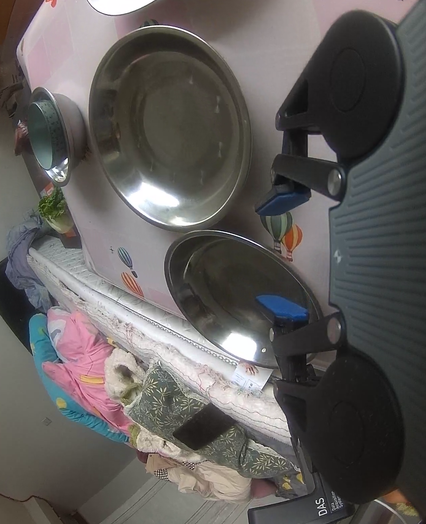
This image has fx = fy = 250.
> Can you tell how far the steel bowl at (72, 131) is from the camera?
26.6 centimetres
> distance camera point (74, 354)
82.8 centimetres
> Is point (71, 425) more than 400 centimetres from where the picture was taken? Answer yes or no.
No
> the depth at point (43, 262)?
100.7 centimetres
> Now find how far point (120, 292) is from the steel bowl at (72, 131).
53.8 centimetres
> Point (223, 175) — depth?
21.6 centimetres
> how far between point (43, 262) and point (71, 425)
202.3 centimetres
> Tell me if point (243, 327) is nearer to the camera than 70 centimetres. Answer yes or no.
Yes
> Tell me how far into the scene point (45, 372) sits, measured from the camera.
73.3 centimetres
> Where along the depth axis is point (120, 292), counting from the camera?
72.3 centimetres
